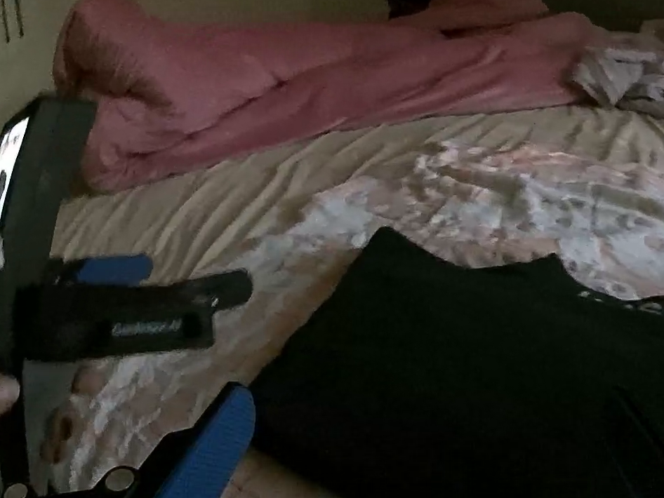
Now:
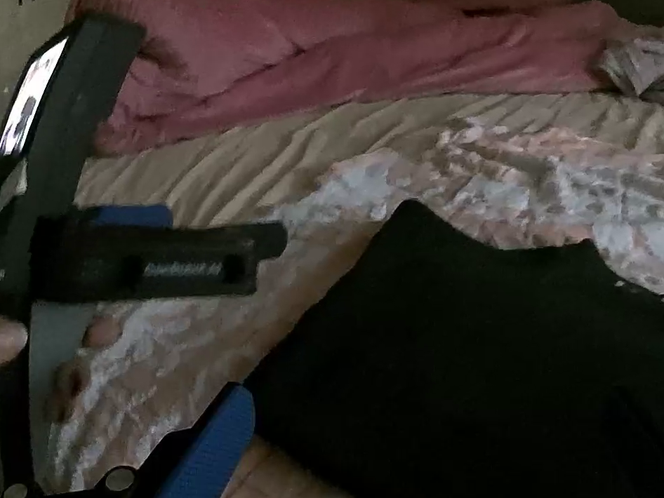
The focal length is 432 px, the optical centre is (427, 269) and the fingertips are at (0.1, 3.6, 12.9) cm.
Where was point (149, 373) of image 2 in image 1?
[153, 397]
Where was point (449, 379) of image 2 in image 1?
[422, 390]
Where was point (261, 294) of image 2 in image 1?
[250, 324]
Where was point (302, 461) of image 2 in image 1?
[293, 469]
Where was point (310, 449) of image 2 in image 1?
[299, 456]
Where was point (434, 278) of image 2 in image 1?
[407, 299]
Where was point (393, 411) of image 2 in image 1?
[371, 420]
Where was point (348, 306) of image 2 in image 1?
[329, 329]
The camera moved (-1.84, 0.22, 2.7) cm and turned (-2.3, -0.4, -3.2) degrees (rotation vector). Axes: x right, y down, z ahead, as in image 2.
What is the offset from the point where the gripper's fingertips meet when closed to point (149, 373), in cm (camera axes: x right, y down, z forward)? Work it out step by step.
Match in image 1: (153, 397)
Lens distortion: too large to triangulate
Depth ≈ 25.6 cm
Right of the camera ≈ -19.9 cm
Down from the camera ≈ 7.4 cm
From the fingertips = (right, down, depth) − fingertips = (-19.9, 7.4, 25.6) − (0.1, 3.6, 12.9) = (-20.0, 3.8, 12.7) cm
If I closed now, would that point be between the fingertips? no
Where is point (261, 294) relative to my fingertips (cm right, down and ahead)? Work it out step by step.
Match in image 1: (250, 324)
Lens distortion: small
Corrected for the turn = (250, 324) rotated by (2.3, 0.4, 3.2) degrees = (252, 297)
Parallax in x = 252 − 261 = -9 px, too small to triangulate
Depth ≈ 33.0 cm
Right of the camera ≈ -13.4 cm
Down from the camera ≈ 2.0 cm
From the fingertips = (right, down, depth) − fingertips = (-13.4, 2.0, 33.0) − (0.1, 3.6, 12.9) = (-13.5, -1.6, 20.1) cm
If I closed now, would that point be between the fingertips? no
